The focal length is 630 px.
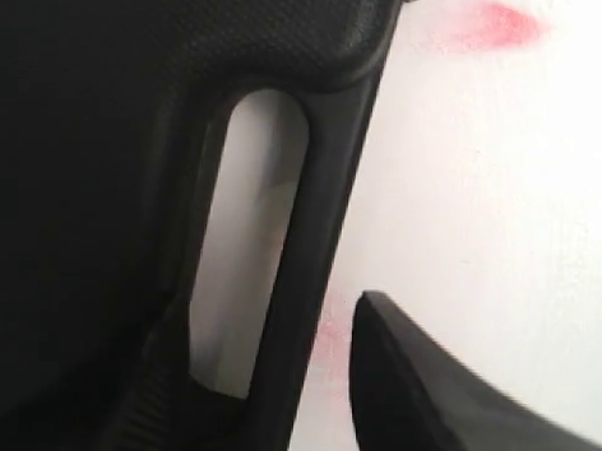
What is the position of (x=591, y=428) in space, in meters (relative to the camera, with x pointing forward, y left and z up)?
(0.208, -0.090, -0.063)

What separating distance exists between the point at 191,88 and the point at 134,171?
24 millimetres

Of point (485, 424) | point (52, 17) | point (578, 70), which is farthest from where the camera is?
point (578, 70)

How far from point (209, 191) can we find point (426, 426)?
4.47 inches

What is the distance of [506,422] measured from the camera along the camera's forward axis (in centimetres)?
7.6

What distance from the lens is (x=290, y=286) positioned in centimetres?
16.1

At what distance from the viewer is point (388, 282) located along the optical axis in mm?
204

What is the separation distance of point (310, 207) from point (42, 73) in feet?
0.235

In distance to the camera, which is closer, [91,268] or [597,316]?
[91,268]

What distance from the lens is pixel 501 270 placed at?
200 mm

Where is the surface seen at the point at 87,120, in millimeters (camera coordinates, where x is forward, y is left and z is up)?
(144, 50, 25)

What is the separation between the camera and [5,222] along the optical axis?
0.152 meters

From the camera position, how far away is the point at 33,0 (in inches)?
5.50

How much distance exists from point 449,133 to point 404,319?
4.05 inches

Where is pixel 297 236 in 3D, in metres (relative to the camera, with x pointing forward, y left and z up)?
(0.159, 0.001, -0.003)

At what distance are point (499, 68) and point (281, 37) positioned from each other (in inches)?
3.20

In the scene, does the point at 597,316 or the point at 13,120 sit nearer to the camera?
the point at 13,120

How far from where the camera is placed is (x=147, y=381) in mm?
87

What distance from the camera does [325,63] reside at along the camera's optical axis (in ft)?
0.451

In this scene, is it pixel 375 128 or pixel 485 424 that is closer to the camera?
pixel 485 424

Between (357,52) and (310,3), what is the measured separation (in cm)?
1.5

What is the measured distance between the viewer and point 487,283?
20.1 cm

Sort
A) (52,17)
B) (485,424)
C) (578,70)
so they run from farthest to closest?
1. (578,70)
2. (52,17)
3. (485,424)
